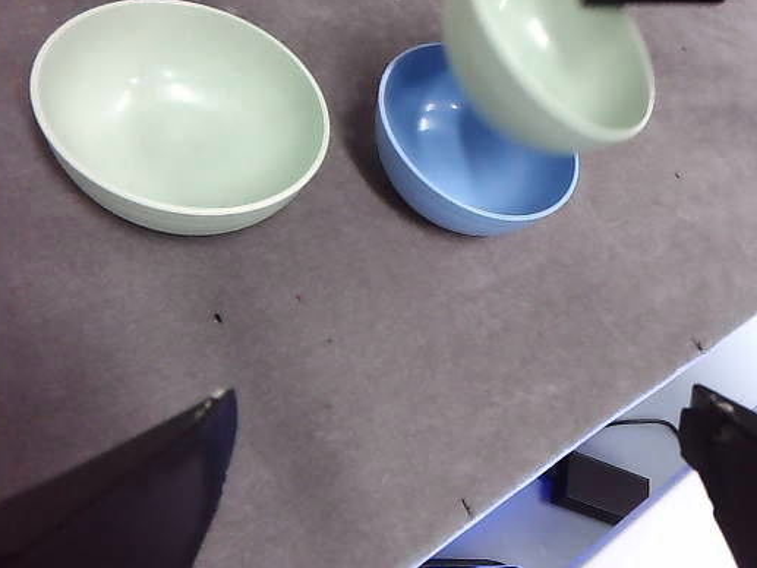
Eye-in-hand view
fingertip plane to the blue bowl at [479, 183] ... 34.3 cm
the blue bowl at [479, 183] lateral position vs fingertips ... 1.1 cm right
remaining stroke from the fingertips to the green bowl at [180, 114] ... 28.0 cm
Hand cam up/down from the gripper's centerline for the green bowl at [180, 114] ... up
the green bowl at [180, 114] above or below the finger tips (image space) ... above
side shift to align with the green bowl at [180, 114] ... 16.3 cm left
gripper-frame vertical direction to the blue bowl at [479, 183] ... down
